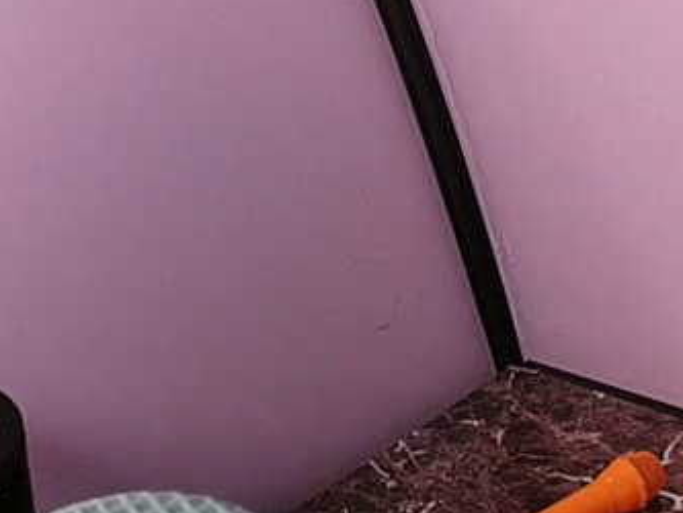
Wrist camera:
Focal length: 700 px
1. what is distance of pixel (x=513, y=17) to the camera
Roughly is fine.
Somewhere near 0.67 m.
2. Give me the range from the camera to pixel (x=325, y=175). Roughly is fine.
I'd say 0.78 m.
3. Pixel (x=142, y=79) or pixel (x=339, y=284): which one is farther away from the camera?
pixel (x=339, y=284)
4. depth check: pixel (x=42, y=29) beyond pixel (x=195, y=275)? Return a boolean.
False
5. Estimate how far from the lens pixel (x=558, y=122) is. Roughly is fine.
The depth is 0.68 m.
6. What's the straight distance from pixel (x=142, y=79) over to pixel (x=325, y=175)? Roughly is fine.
About 0.23 m, straight-line.
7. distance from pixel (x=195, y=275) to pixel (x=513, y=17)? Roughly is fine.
The distance is about 0.42 m.
